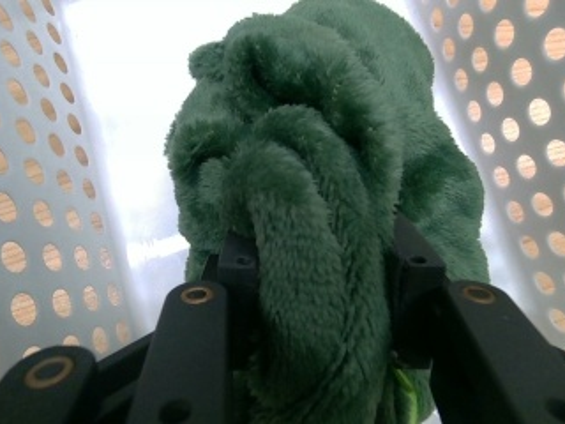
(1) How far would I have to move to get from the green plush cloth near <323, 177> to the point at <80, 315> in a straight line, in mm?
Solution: 92 millimeters.
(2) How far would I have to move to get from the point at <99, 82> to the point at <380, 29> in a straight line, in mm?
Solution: 124 millimeters.
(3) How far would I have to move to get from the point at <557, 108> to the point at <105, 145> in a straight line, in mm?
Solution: 168 millimeters.
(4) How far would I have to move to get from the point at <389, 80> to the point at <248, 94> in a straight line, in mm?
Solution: 44 millimeters.
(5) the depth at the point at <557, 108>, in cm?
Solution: 11.6 centimeters.
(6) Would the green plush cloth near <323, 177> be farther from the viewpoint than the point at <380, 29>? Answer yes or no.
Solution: No.
